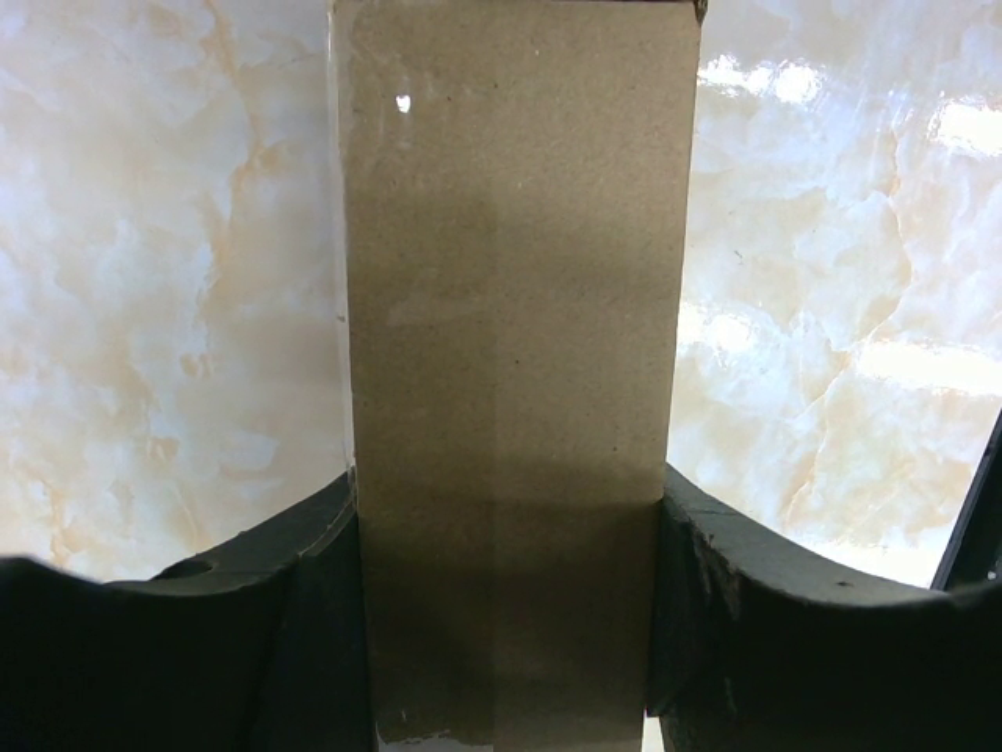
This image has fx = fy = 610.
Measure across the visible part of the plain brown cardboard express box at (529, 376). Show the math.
True span ≈ 4.9 cm
Opposite edges: (353, 376), (670, 376)
Span in pixels = 670 − 353 = 317 px
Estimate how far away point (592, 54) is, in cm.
8.3
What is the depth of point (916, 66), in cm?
17.7
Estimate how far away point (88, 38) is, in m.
0.157
